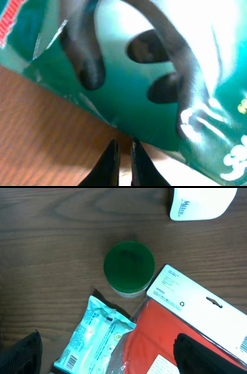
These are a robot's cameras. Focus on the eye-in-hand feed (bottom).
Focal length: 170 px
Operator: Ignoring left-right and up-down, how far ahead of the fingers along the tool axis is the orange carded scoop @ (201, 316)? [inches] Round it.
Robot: 6 in.
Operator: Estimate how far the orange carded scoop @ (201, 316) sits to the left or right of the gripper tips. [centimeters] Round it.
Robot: 14 cm right.
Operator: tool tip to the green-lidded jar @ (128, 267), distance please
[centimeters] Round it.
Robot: 13 cm.
